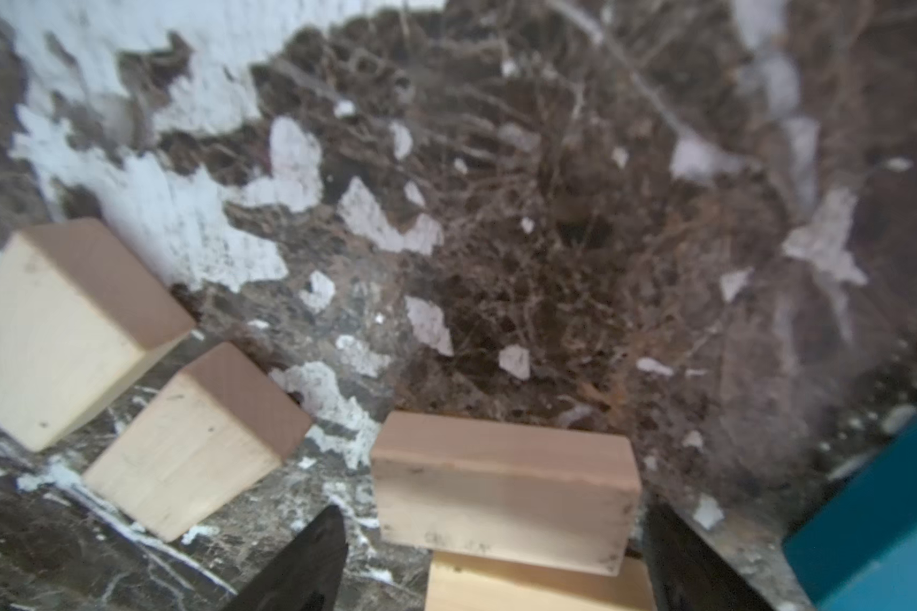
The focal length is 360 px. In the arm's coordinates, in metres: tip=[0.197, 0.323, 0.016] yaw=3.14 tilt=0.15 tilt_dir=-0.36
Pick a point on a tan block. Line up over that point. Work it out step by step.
Tan block: at (507, 482)
Spot straight below the gripper: (495, 527)
Offset right in the image ≈ 0.003 m
Offset up in the image ≈ 0.022 m
Image right, in the arm's axes = (cos(yaw), sin(yaw)) = (cos(3.14), sin(3.14)) = (-1.000, 0.002)
Image up, in the arm's axes = (-sin(yaw), cos(yaw)) = (-0.002, -1.000)
Move = offset right × image right + offset up × image up = 0.003 × (-1.000, 0.002) + 0.022 × (-0.002, -1.000) = (-0.003, -0.022) m
New position = tip + move = (0.197, 0.323) + (-0.003, -0.022) = (0.194, 0.301) m
Length of the move = √((-0.003)² + (-0.022)²) = 0.022 m
Lined up before moving (within 0.02 m)? 0.022 ≥ 0.02, so no
